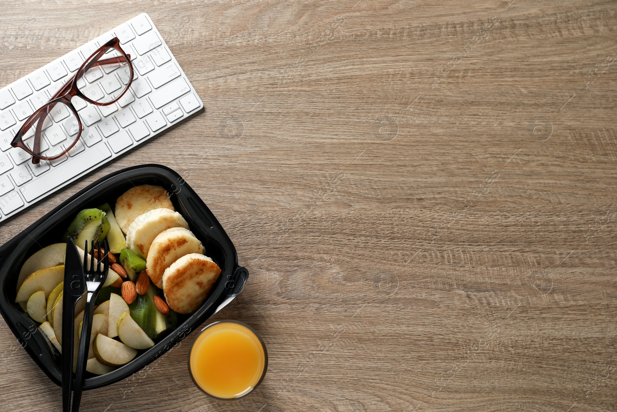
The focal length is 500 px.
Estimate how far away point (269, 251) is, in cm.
51.9
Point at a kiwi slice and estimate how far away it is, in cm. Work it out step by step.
Position in the image: (88, 226)
Edges: (64, 238), (107, 217)
Apparent size = sqrt((107 - 64)^2 + (238 - 217)^2) = 48 px
True size: about 4.4 cm
Depth = focal length * true size / apparent size = 500 * 4.4 / 48 = 45.8 cm
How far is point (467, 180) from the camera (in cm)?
53.8
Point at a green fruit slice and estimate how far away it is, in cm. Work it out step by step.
Position in the image: (113, 231)
Edges: (106, 203), (120, 252)
Apparent size = sqrt((120 - 106)^2 + (252 - 203)^2) = 51 px
True size: about 4.8 cm
Depth = focal length * true size / apparent size = 500 * 4.8 / 51 = 47.1 cm
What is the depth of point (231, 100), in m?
0.53
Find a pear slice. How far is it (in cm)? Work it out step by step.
Position in the image: (58, 317)
Edges: (58, 342), (60, 290)
Apparent size = sqrt((60 - 58)^2 + (342 - 290)^2) = 52 px
True size: about 4.8 cm
Depth = focal length * true size / apparent size = 500 * 4.8 / 52 = 46.2 cm
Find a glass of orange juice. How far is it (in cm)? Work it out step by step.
Position in the image: (228, 360)
Edges: (205, 393), (250, 327)
Apparent size = sqrt((250 - 205)^2 + (393 - 327)^2) = 80 px
True size: about 7.7 cm
Depth = focal length * true size / apparent size = 500 * 7.7 / 80 = 48.1 cm
